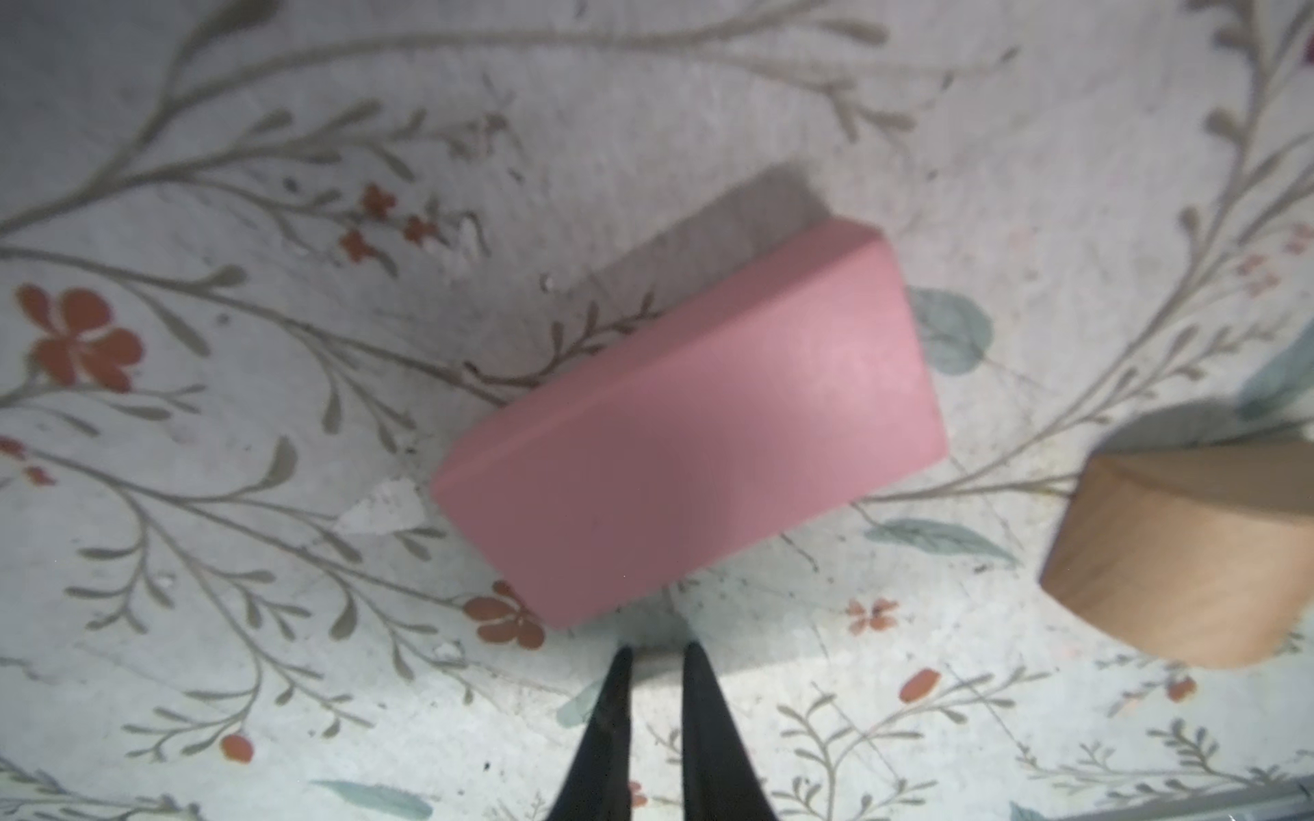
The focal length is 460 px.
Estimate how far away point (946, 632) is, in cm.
9.4
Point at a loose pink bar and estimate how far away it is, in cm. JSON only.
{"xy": [683, 426], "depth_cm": 5.5}
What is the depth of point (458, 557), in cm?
8.2
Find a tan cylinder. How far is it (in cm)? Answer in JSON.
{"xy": [1181, 562], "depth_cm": 6.9}
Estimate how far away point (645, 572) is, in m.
0.065
